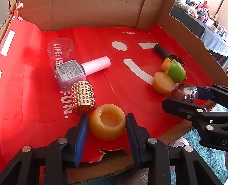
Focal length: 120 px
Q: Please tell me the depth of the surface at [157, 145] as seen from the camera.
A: ~7.5 centimetres
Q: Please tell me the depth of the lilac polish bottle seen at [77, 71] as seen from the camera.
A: ~14.3 centimetres
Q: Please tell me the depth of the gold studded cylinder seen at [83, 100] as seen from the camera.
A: ~12.1 centimetres
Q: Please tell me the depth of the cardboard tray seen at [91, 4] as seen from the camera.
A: ~20.4 centimetres
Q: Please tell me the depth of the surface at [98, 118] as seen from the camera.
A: ~10.7 centimetres
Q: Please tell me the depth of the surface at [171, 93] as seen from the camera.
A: ~14.6 centimetres
